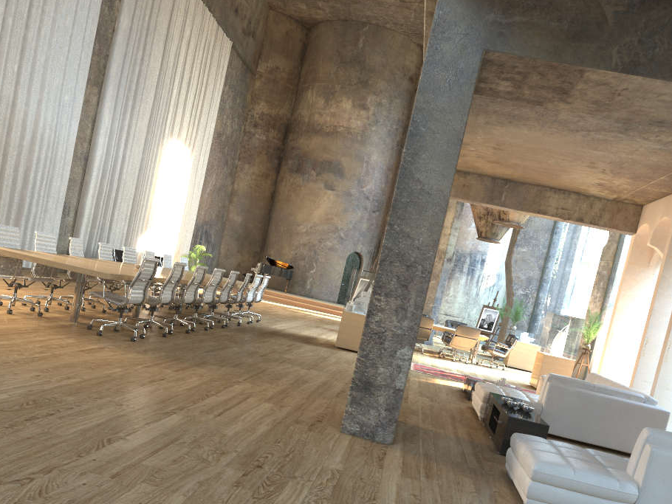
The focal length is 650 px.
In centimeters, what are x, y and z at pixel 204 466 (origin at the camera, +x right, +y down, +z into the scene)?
(-77, 125, 366)

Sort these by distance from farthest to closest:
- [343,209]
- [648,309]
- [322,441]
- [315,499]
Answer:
[343,209]
[648,309]
[322,441]
[315,499]

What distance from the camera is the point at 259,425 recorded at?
493 cm

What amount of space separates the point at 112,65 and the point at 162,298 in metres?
9.62

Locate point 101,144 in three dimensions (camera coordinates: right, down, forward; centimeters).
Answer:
(-578, -263, 1631)

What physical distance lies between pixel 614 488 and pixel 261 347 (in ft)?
20.8

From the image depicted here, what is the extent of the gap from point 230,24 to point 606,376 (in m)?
17.9

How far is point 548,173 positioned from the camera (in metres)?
11.6

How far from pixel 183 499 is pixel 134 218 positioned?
16453 mm

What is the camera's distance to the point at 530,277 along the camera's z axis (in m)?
18.9

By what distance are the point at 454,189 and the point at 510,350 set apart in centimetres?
469

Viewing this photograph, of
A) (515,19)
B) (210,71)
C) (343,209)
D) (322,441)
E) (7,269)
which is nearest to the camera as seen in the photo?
(322,441)

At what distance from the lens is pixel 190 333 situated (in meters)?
9.55

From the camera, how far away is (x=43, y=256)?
7.80 meters

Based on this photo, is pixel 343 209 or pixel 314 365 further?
pixel 343 209

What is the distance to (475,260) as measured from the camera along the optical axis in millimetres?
26182

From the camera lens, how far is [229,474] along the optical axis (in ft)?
11.9

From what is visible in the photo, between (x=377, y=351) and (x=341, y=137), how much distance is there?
73.5 feet

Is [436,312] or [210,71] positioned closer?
[436,312]

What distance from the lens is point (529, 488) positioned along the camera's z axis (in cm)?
417

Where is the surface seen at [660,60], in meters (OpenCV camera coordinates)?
(2.47, -1.44, 5.22)

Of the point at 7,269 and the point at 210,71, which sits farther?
the point at 210,71

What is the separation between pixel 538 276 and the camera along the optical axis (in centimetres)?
1893
